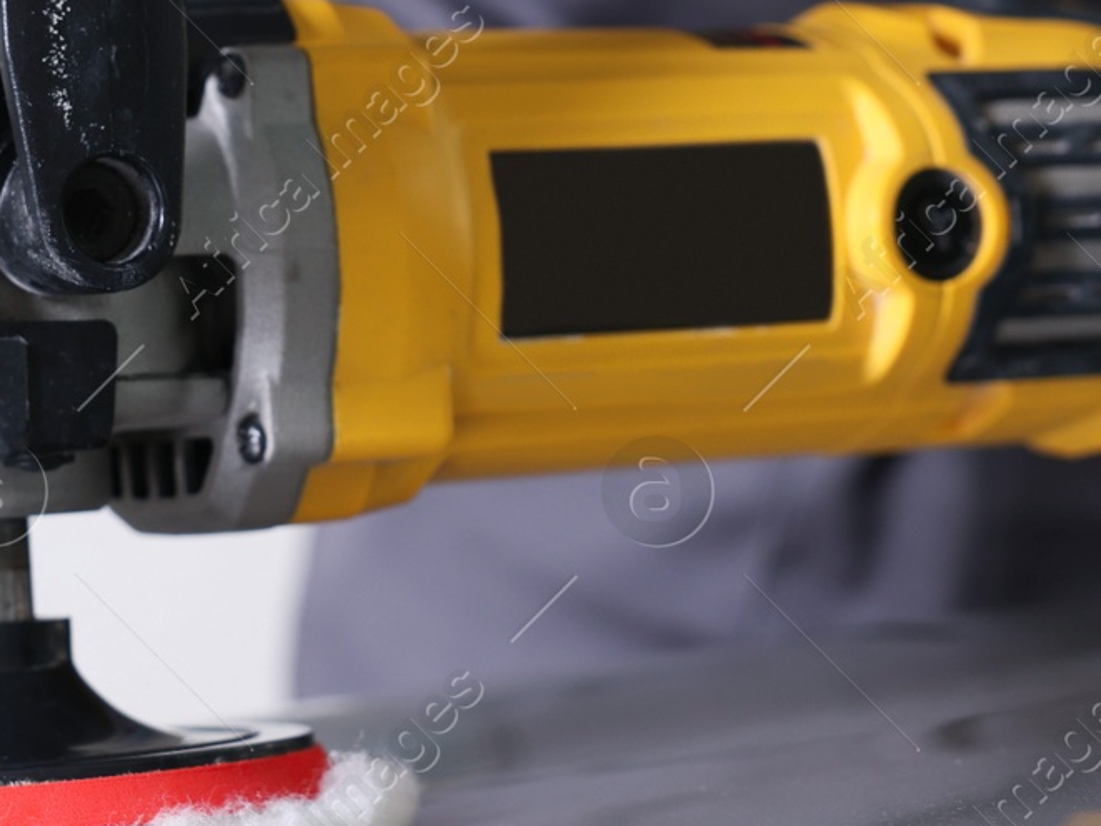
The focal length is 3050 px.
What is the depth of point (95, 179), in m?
0.597
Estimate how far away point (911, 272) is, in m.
0.722
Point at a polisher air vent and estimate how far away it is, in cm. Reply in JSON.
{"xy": [1088, 222], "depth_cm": 75.4}
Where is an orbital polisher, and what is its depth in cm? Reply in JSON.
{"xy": [288, 305], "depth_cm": 64.5}
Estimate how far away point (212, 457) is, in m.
0.662
